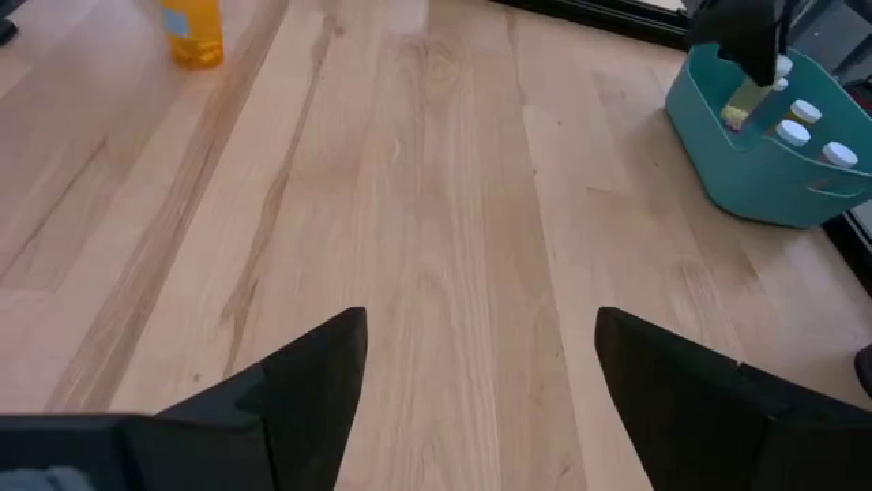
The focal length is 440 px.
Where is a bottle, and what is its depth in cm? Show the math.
Location: (195, 25)
Opposite edges: (168, 35), (220, 31)
Size in pixels = √((220 - 168)² + (35 - 31)²) = 52 px
Actual size ≈ 3.7 cm
Depth = focal length · actual size / size in pixels = 440 · 3.7 / 52 = 31.3 cm
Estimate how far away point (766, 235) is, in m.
0.39
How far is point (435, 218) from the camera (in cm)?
31.3
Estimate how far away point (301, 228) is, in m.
0.28
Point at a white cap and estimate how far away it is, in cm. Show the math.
Location: (792, 130)
Opposite edges: (780, 124), (807, 142)
Size in pixels = √((807 - 780)² + (142 - 124)²) = 32 px
Actual size ≈ 2.7 cm
Depth = focal length · actual size / size in pixels = 440 · 2.7 / 32 = 37.1 cm
